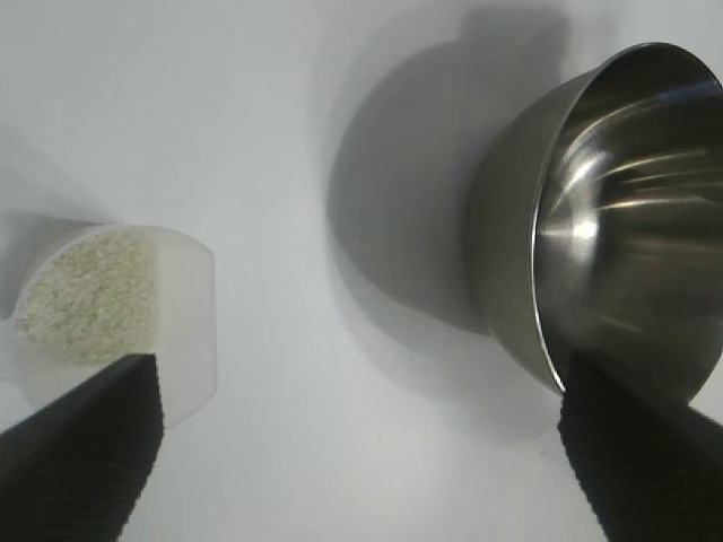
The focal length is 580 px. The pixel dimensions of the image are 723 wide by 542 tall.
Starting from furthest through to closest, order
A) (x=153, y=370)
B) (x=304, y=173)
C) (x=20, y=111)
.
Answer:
1. (x=304, y=173)
2. (x=20, y=111)
3. (x=153, y=370)

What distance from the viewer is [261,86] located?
30.2cm

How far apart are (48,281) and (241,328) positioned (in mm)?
96

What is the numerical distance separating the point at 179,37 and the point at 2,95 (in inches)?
3.14

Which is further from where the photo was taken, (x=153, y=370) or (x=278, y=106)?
(x=278, y=106)

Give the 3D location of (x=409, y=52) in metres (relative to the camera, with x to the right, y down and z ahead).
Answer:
(0.024, -0.122, 0.352)

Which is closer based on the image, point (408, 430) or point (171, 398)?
point (171, 398)

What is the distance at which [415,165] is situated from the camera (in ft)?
1.182

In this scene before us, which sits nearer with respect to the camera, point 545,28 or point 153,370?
point 153,370

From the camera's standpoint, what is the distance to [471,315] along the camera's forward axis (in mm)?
399

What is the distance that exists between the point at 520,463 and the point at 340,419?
0.172 meters

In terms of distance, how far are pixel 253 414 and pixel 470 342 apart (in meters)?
0.160

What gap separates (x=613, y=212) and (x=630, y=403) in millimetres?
346

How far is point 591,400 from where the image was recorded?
0.111 meters

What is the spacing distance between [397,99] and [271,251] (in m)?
0.119

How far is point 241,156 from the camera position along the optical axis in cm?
30.0

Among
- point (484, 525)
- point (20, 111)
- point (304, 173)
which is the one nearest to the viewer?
point (20, 111)

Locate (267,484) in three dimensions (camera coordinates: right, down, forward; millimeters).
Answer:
(-57, 128, 326)

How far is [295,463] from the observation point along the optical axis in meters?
0.335

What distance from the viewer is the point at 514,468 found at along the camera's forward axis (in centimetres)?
44.1

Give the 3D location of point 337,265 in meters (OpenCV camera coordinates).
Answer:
(-0.018, 0.006, 0.336)

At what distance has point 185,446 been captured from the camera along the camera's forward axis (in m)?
0.298

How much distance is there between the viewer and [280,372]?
324 mm
